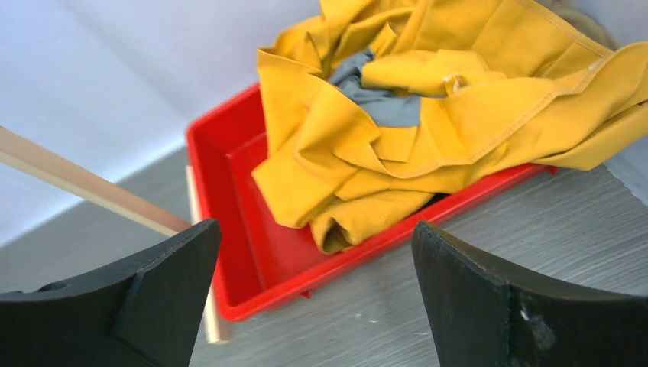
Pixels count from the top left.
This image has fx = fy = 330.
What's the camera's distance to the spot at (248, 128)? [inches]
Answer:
Measured from the camera, the spot at (248, 128) is 19.8 in away.
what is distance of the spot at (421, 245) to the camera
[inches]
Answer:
The spot at (421, 245) sits 5.4 in from the camera.
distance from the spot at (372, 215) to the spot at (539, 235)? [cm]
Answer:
The distance separating the spot at (372, 215) and the spot at (539, 235) is roughly 17.3 cm.
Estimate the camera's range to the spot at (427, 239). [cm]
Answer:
The spot at (427, 239) has a depth from the camera of 12.9 cm.
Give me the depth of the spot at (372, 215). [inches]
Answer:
In camera coordinates, the spot at (372, 215) has a depth of 12.0 in.
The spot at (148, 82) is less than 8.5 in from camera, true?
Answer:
no
